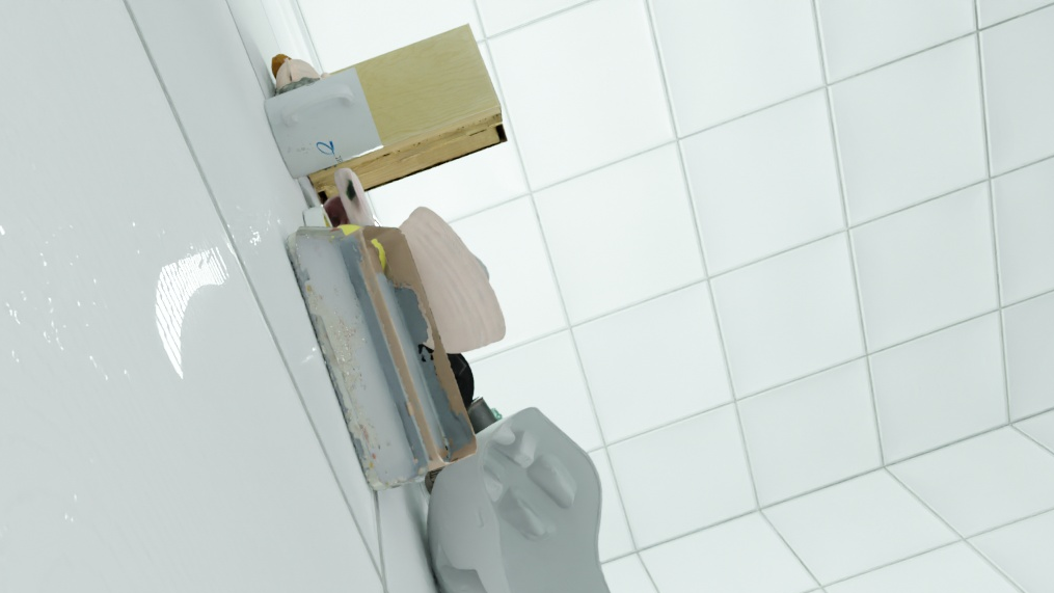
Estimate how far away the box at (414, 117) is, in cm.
120.0
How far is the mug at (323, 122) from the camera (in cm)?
95.0
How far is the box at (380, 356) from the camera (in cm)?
78.6
